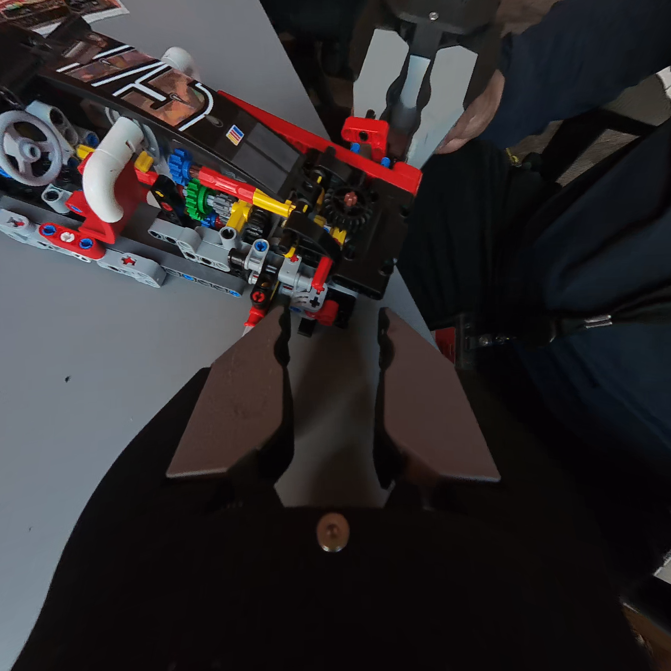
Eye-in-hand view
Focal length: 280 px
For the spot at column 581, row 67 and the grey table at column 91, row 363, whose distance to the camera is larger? It's the spot at column 581, row 67.
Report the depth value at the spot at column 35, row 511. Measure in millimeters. It's roughly 114 mm from the lens.
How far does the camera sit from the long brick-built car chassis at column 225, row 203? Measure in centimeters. It's roughly 12.4 cm from the lens.
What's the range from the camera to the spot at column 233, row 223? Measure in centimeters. It's roughly 12.1 cm from the lens.
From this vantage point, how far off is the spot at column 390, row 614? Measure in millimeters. The camera is 41 mm from the spot at column 390, row 614.
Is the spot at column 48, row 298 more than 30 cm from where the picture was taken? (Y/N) N.
